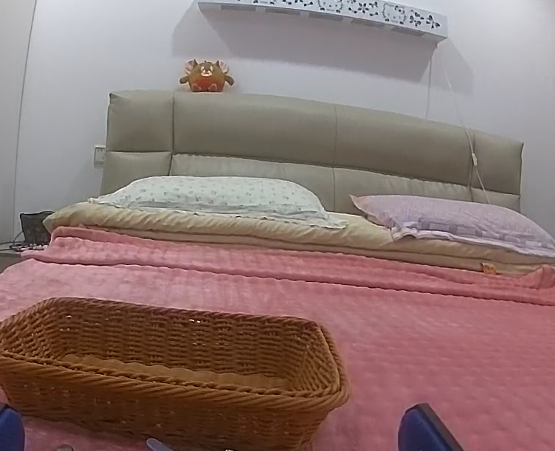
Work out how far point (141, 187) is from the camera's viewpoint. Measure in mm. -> 1385 millimeters
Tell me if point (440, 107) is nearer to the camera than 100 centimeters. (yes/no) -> no
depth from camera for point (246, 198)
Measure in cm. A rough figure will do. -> 135 centimeters
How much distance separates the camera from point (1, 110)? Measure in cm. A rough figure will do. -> 174 centimeters
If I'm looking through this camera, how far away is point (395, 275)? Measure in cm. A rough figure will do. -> 116 centimeters
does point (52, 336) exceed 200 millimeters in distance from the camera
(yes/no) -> yes
